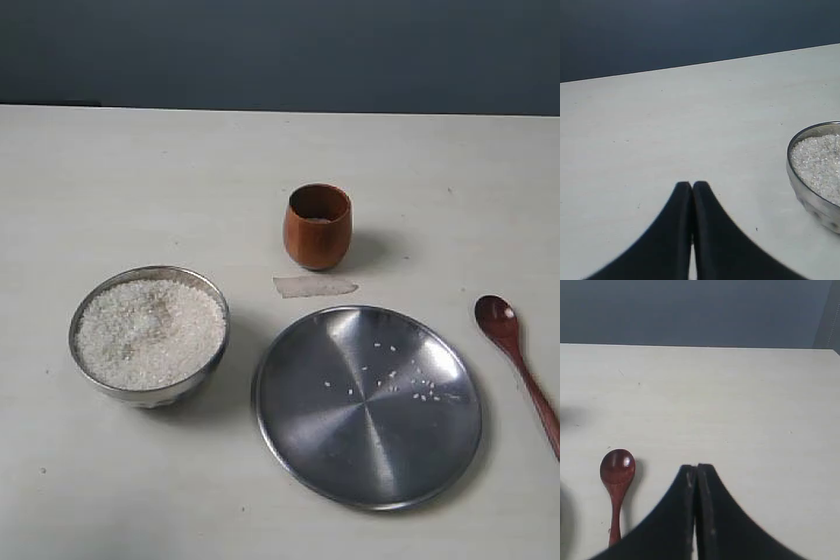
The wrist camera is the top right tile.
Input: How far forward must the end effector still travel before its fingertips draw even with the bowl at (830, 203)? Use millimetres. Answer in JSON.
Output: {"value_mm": 127}
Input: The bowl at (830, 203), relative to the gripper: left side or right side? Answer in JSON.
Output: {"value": "right"}
